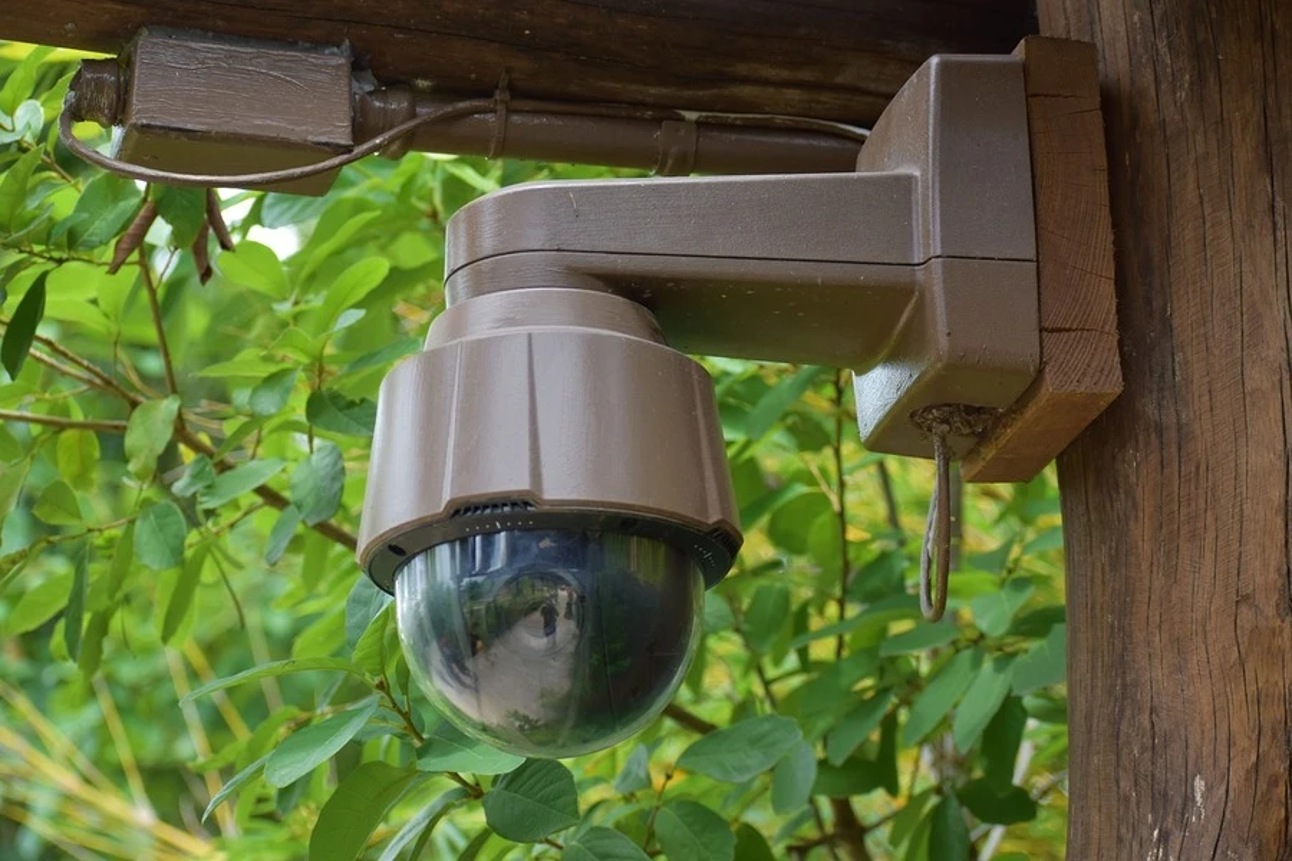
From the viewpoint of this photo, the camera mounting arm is 1.18 m away.
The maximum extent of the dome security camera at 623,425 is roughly 0.41 m.
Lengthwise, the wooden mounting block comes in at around 0.23 m.
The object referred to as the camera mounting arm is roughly 0.31 m long.
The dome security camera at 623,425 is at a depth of 1.09 m.
